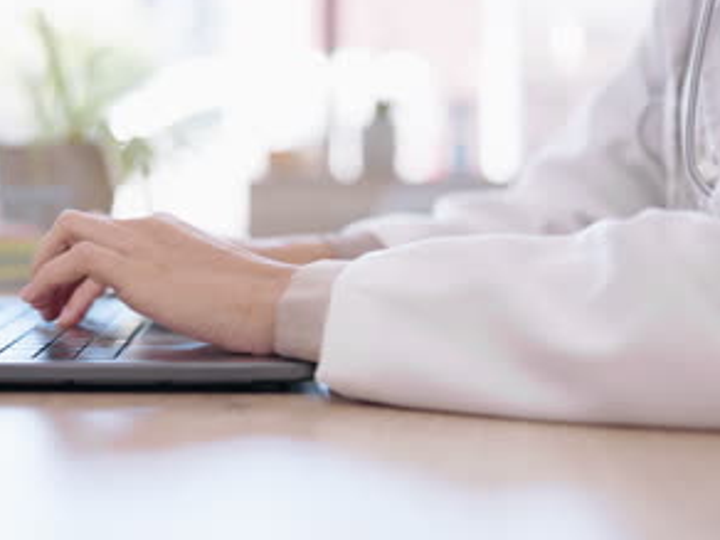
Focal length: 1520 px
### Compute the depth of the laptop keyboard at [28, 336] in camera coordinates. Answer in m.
0.75 m

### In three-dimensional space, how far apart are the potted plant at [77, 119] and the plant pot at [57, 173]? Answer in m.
0.07 m

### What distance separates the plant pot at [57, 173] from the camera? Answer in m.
1.55 m

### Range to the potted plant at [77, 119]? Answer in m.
1.59 m

